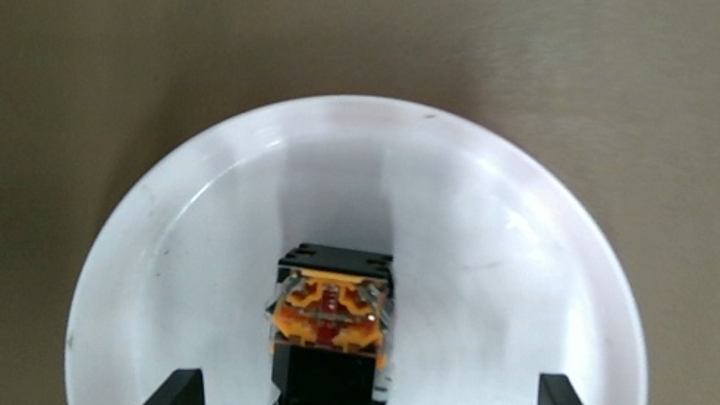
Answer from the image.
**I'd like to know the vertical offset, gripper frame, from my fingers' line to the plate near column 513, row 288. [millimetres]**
Move 20 millimetres up.

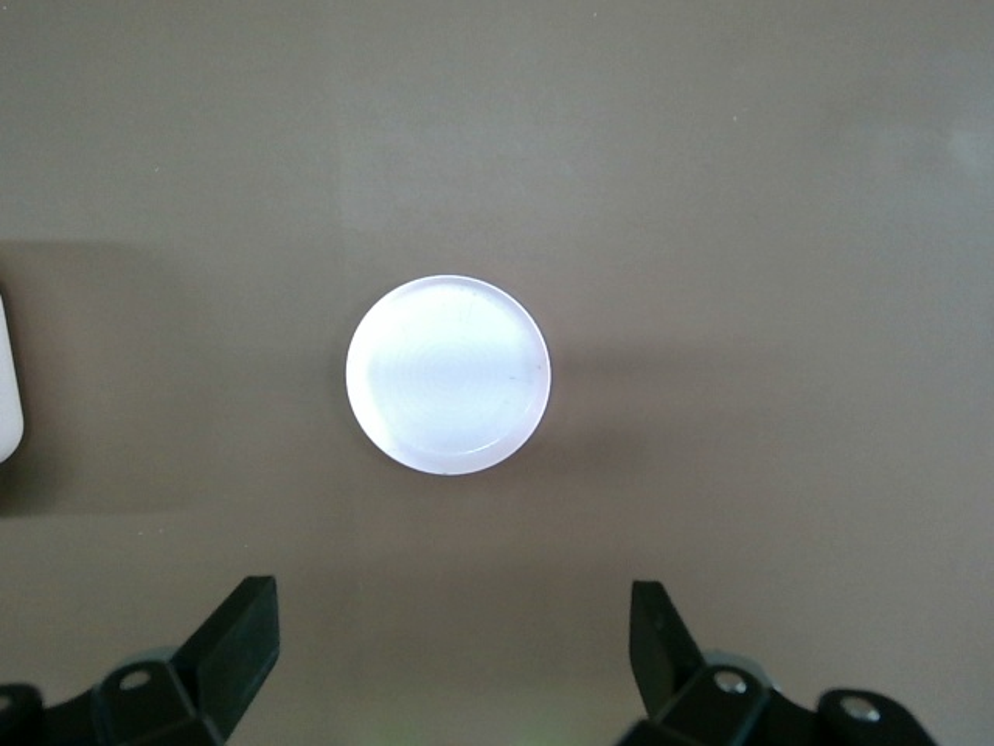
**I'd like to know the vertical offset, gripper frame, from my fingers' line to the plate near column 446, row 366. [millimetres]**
Move 23 millimetres up.

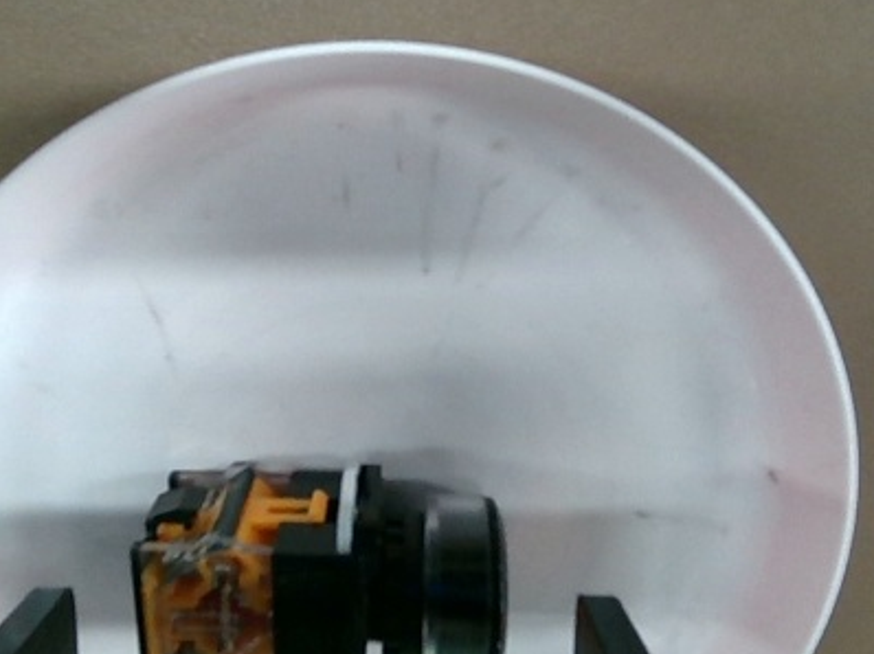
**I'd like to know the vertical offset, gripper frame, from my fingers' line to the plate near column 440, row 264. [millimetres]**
Move 68 millimetres up.

